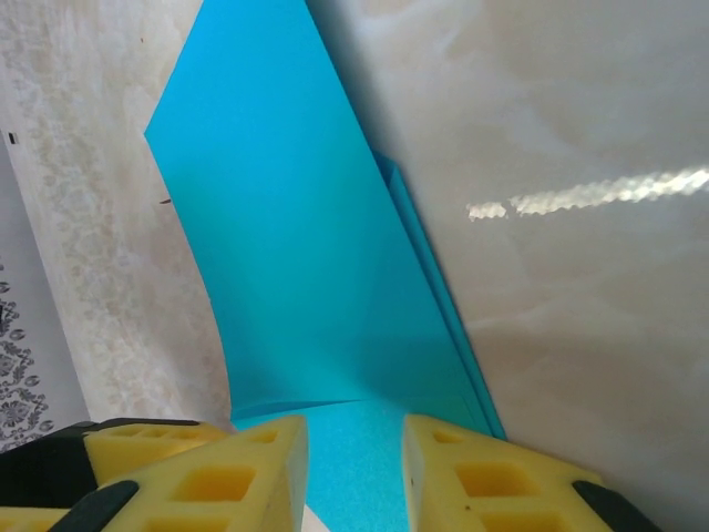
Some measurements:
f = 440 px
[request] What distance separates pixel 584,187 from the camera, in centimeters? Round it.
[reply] 6 cm.
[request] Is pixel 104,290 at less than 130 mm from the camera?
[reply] No.
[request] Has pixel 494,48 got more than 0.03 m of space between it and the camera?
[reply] Yes.
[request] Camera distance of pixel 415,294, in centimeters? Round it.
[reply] 8 cm.
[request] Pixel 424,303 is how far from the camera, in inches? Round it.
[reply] 3 in.
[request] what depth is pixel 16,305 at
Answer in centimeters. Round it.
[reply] 50 cm.
